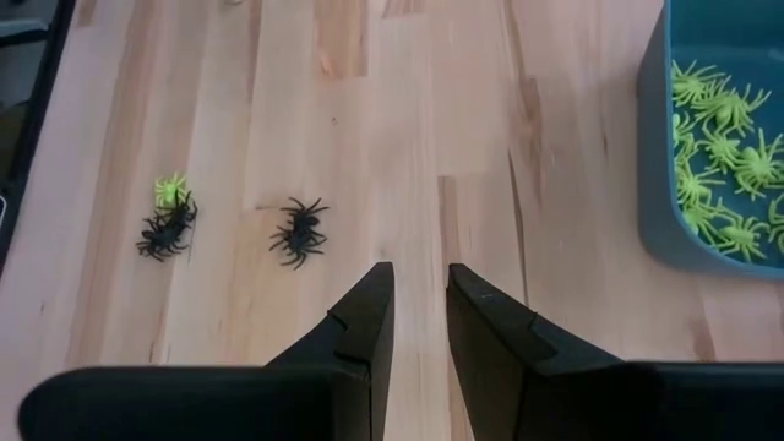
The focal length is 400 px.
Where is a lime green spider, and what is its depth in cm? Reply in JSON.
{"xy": [169, 188], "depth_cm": 27.6}
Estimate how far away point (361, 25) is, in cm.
29.1
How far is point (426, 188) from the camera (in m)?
0.24
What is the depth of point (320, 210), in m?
0.25
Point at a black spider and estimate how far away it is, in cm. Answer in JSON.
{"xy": [300, 238], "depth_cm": 25.0}
